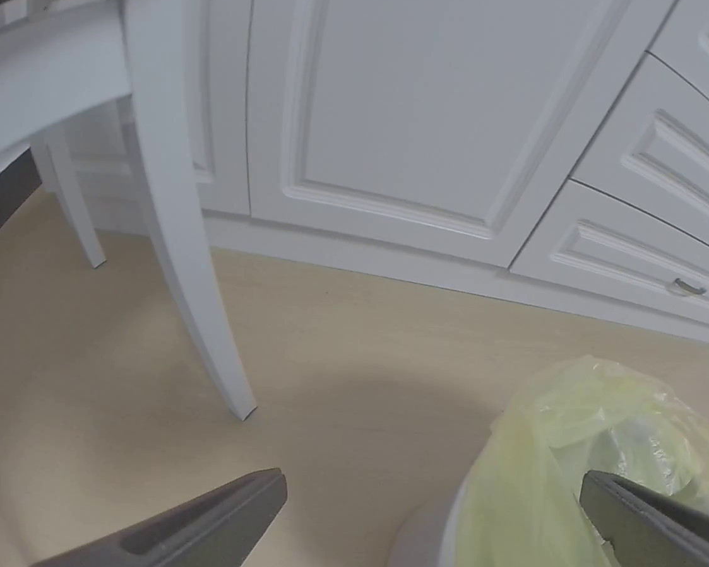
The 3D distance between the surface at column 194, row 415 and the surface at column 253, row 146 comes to 33 cm.
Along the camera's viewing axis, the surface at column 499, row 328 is 51 cm out.
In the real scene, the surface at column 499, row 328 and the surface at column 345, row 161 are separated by 36 cm, point to point.
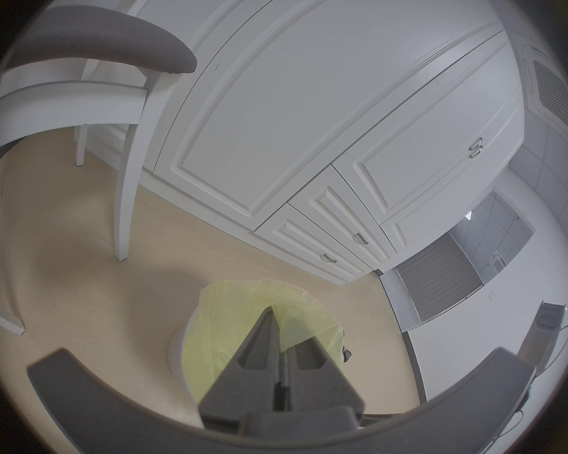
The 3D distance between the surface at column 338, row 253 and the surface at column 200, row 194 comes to 64 cm.
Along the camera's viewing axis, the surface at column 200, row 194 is 47 cm out.
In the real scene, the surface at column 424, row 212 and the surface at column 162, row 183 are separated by 109 cm, point to point.
